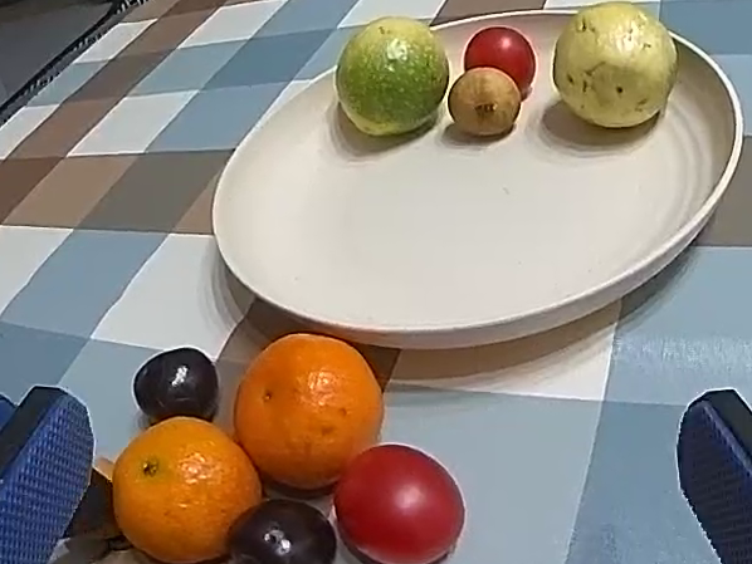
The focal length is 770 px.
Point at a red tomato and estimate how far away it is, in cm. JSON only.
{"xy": [395, 498], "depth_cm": 16.8}
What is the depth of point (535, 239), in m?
0.259
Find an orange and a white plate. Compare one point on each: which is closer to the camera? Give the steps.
Orange: pixel (311, 401), depth ~ 19.1 cm
White plate: pixel (436, 236), depth ~ 27.5 cm
Comparison: 19.1 < 27.5
Answer: orange
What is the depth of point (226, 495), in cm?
18.1
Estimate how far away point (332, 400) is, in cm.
19.1
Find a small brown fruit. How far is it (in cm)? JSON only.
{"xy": [486, 101], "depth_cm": 30.0}
